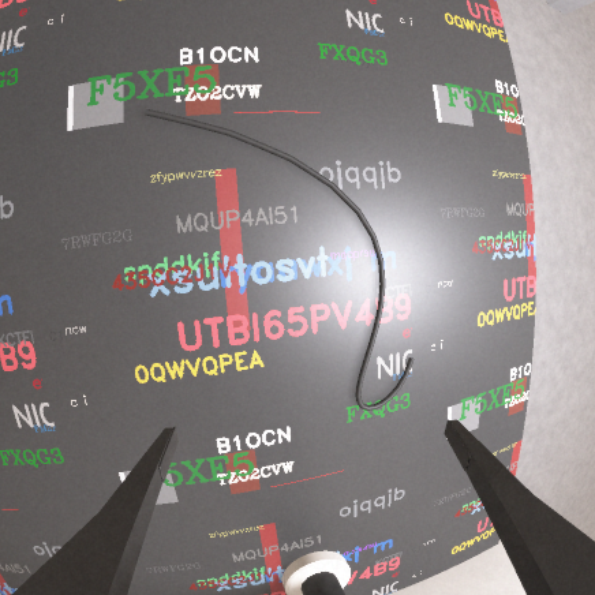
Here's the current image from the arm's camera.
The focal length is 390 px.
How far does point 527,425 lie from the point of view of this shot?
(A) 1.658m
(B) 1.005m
A
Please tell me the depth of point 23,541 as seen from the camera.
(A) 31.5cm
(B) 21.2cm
A
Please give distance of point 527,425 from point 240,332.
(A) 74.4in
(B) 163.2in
A
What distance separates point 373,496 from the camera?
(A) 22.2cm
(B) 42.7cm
B
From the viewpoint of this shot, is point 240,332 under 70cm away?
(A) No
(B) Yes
B
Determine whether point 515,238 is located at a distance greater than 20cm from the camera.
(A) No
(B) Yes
B
